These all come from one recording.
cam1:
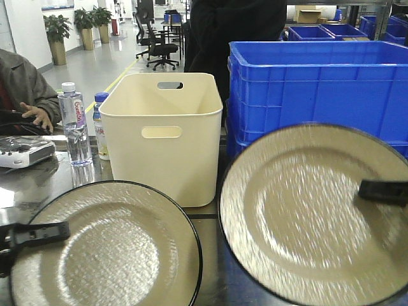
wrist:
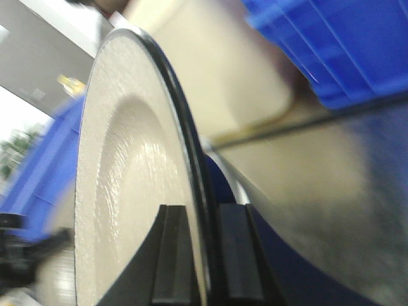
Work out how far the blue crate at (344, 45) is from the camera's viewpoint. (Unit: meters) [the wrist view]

0.314

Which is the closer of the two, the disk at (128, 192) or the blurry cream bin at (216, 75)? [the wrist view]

disk

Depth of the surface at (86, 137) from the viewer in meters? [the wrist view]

0.232

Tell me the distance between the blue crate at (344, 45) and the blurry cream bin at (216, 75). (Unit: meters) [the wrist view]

0.189

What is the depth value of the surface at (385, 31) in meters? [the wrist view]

0.289

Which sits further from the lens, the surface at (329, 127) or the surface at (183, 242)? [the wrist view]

surface at (329, 127)

